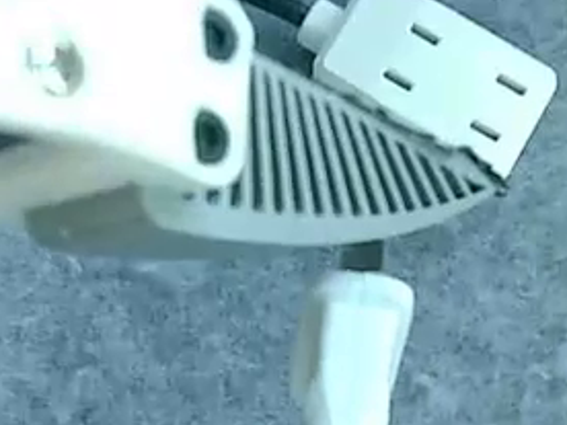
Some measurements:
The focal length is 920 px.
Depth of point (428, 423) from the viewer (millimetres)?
203 millimetres.
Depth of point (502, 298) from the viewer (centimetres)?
20.8 centimetres.
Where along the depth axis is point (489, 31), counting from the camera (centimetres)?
22.3 centimetres.
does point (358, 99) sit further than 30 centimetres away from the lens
Nope.
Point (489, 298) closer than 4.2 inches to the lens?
Nope.
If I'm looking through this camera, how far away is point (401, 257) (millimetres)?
211 millimetres.
